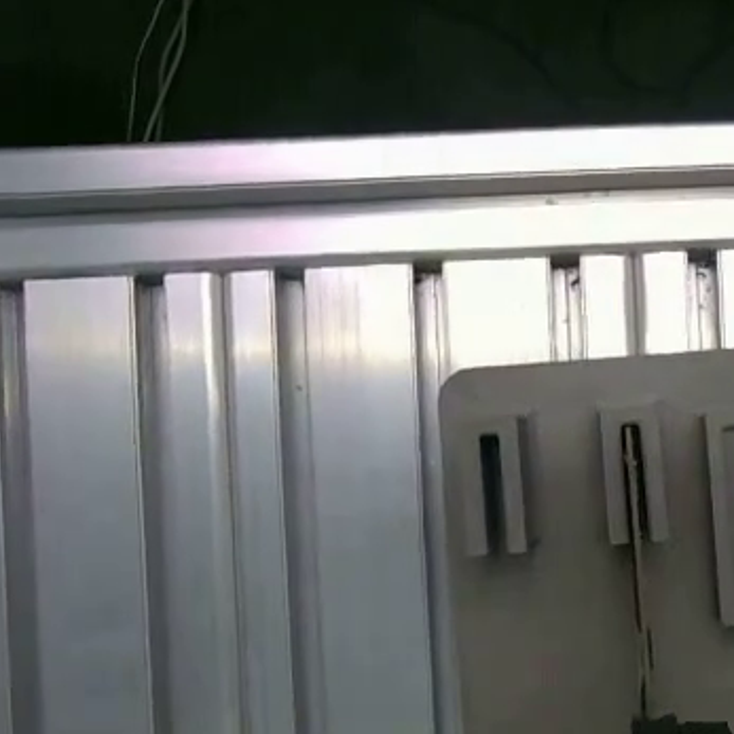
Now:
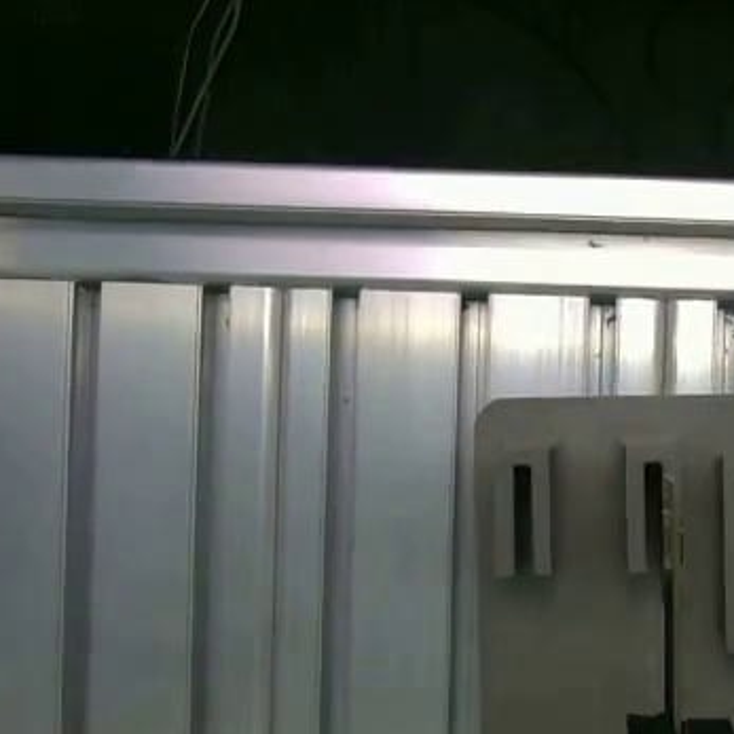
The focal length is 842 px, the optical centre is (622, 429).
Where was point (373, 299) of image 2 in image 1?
[319, 278]
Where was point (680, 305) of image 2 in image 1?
[647, 260]
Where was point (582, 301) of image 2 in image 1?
[543, 263]
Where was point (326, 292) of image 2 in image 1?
[268, 274]
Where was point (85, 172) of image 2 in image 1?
out of view
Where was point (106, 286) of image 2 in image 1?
[29, 285]
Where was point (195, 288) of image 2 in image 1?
[126, 280]
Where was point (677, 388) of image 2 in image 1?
[651, 347]
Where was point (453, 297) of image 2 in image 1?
[405, 269]
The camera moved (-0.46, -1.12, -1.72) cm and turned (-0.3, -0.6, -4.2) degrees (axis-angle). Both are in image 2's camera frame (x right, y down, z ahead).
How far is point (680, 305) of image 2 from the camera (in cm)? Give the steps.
Match in image 1: (647, 260)
Lens distortion: small
Corrected for the turn = (647, 260) rotated by (0.3, 0.6, 4.2) degrees = (668, 258)
Disparity in y = 258 - 305 = -47 px
Pixels from centre = 258 - 429 = -171 px
Depth = (focal length * move down - pixels from centre * move ahead) / disparity = (842 * (-1.12) - (-171) * (-1.72)) / (-47) = (-943.04 - 294.12) / (-47) = -1237.16 / (-47) = 26.3 cm
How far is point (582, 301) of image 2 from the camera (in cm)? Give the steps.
Match in image 1: (543, 263)
Lens distortion: small
Corrected for the turn = (543, 263) rotated by (0.3, 0.6, 4.2) degrees = (564, 254)
Disparity in y = 254 - 301 = -47 px
Pixels from centre = 254 - 429 = -175 px
Depth = (focal length * move down - pixels from centre * move ahead) / disparity = (842 * (-1.12) - (-175) * (-1.72)) / (-47) = (-943.04 - 301) / (-47) = -1244.04 / (-47) = 26.5 cm
